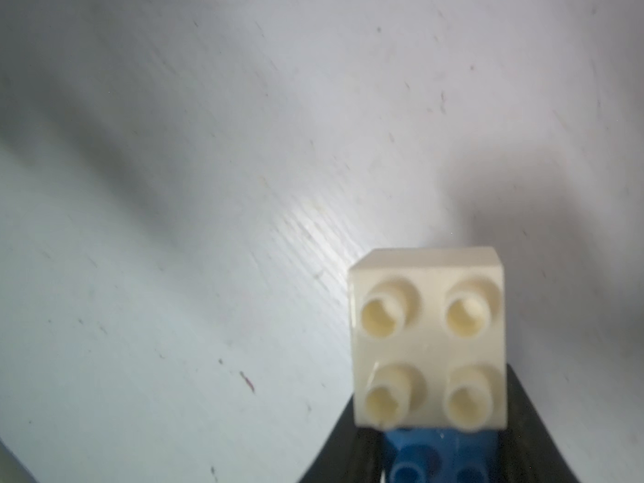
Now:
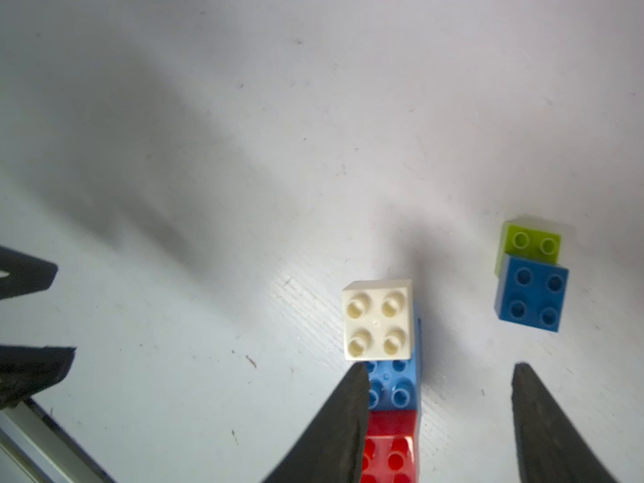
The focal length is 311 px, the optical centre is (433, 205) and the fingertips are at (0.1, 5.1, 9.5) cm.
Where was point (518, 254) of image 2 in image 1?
out of view
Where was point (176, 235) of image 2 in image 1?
[133, 163]
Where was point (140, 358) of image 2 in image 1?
[76, 340]
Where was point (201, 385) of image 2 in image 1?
[169, 398]
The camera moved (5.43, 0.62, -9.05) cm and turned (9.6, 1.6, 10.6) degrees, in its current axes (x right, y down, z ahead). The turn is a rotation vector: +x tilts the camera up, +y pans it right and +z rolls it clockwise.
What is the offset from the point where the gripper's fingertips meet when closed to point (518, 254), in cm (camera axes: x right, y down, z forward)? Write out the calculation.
Same point in image 1: out of view, so can't triangulate
Depth by eye ≈ 18.2 cm
Right of the camera ≈ 5.0 cm
Down from the camera ≈ 2.7 cm
From the fingertips = (right, down, depth) − fingertips = (5.0, 2.7, 18.2) − (0.1, 5.1, 9.5) = (4.9, -2.4, 8.7) cm
If I closed now, would that point be between the fingertips? no
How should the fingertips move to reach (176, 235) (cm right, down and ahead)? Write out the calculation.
Same point in image 1: (133, 163)
Lens distortion: small
With the camera's turn undone = (133, 163) rotated by (-9.6, -1.6, -10.6) degrees = (116, 273)
Shift in x = 116 − 176 = -60 px
Pixels from centre = 116 − 433 = -317 px
Depth = (focal length × move right − pixels from centre × move ahead) ÷ shift = (311 × 5.43 − (-317) × (-9.05)) ÷ (-60) = (1688.73 − 2868.85) ÷ (-60) = -1180.12 ÷ (-60) = 19.7 cm
Right of the camera = (x − centre x) × depth ÷ focal length = (176 − 433) × 19.7 ÷ 311 = -16.3 cm
Down from the camera = (y − centre y) × depth ÷ focal length = (235 − 205) × 19.7 ÷ 311 = 1.9 cm
From the fingertips = (right, down, depth) − fingertips = (-16.3, 1.9, 19.7) − (0.1, 5.1, 9.5) = (-16.4, -3.2, 10.2) cm
If I closed now, would that point be between the fingertips? no
